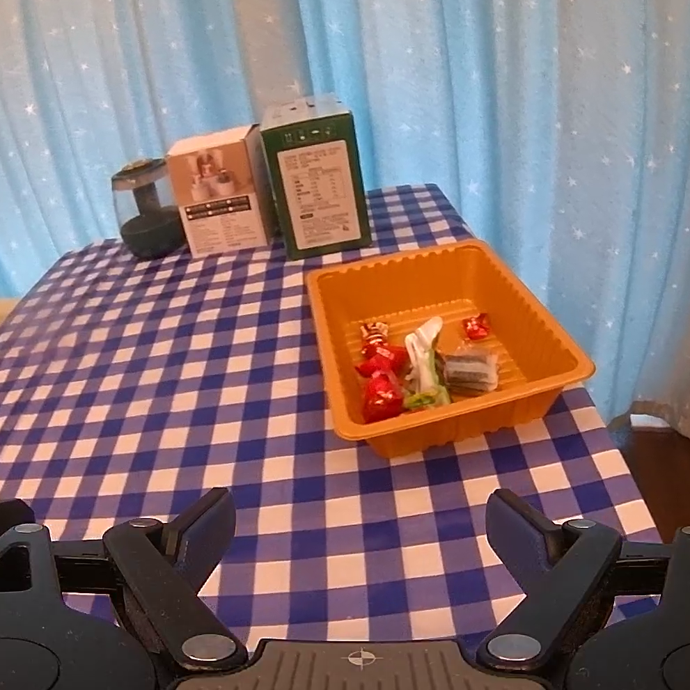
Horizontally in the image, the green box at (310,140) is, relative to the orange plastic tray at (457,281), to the left.
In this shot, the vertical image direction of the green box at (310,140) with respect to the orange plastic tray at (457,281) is up.
